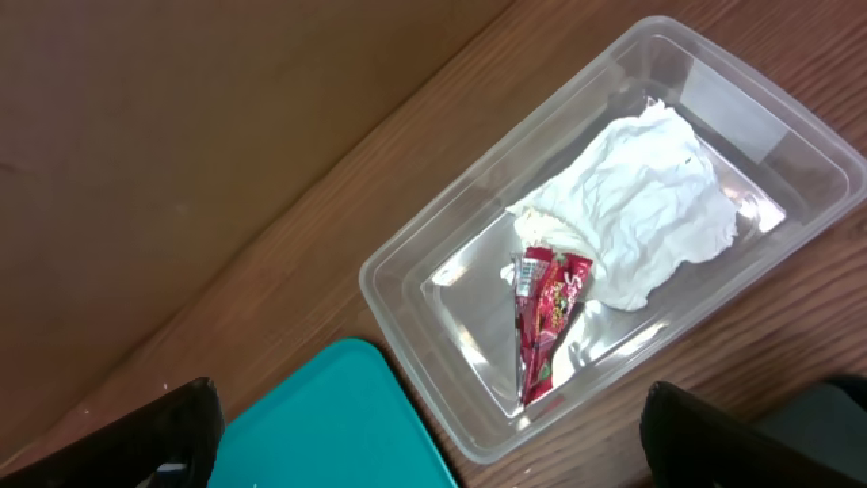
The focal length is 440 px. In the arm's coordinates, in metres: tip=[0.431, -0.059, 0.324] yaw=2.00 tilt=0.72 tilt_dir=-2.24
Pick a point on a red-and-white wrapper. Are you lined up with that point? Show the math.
Red-and-white wrapper: at (545, 319)
Where the gripper would land if lowered straight down: (569, 349)
Gap right in the image ≈ -0.013 m
Gap up in the image ≈ 0.026 m
Image right, in the arm's axes = (cos(yaw), sin(yaw)) = (cos(2.00), sin(2.00)) = (-0.416, 0.909)
Image up, in the arm's axes = (-sin(yaw), cos(yaw)) = (-0.909, -0.416)
Move = gap right * image right + gap up * image up = -0.013 * (-0.416, 0.909) + 0.026 * (-0.909, -0.416) = (-0.018, -0.023) m
New position = tip + move = (0.431, -0.059) + (-0.018, -0.023) = (0.413, -0.082) m
Length of the move = sqrt((-0.018)^2 + (-0.023)^2) = 0.029 m
Lined up (within 0.02 m)? 0.029 >= 0.02, so no
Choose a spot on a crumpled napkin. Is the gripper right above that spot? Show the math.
Crumpled napkin: at (637, 216)
Where the gripper would land if lowered straight down: (569, 349)
Gap right in the image ≈ 0.063 m
Gap up in the image ≈ 0.112 m
Image right, in the arm's axes = (cos(yaw), sin(yaw)) = (cos(2.00), sin(2.00)) = (-0.416, 0.909)
Image up, in the arm's axes = (-sin(yaw), cos(yaw)) = (-0.909, -0.416)
Move = gap right * image right + gap up * image up = 0.063 * (-0.416, 0.909) + 0.112 * (-0.909, -0.416) = (-0.128, 0.011) m
New position = tip + move = (0.431, -0.059) + (-0.128, 0.011) = (0.303, -0.048) m
Length of the move = sqrt((-0.128)^2 + 0.011^2) = 0.128 m
Lined up (within 0.02 m)? 0.128 >= 0.02, so no
